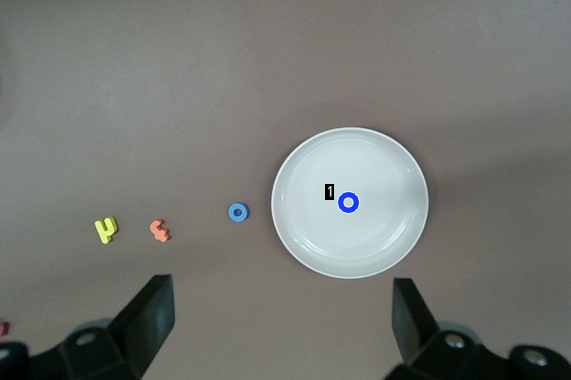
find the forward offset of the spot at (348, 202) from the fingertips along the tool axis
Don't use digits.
thirteen inches
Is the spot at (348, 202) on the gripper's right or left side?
right
